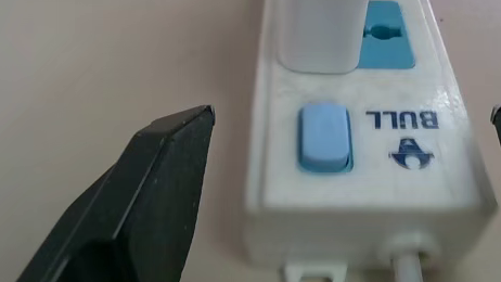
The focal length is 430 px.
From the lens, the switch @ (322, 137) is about 0.10 m away.
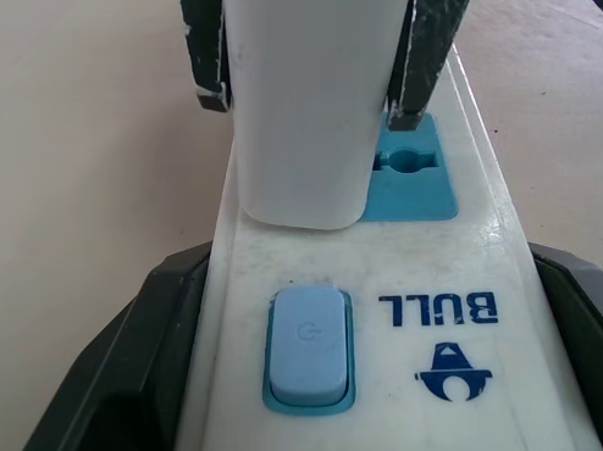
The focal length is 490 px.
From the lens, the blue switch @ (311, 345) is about 0.07 m away.
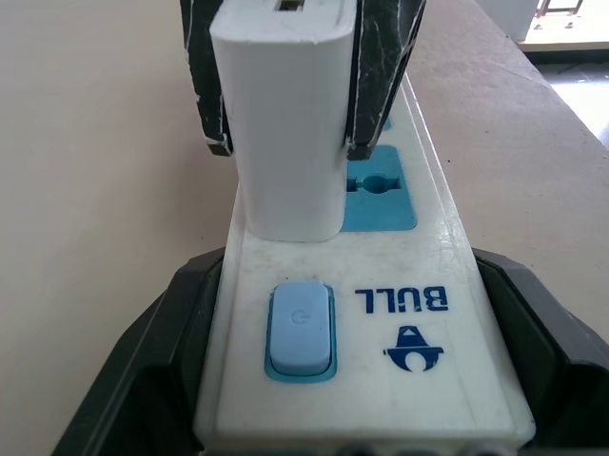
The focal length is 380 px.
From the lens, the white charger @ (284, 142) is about 0.07 m away.
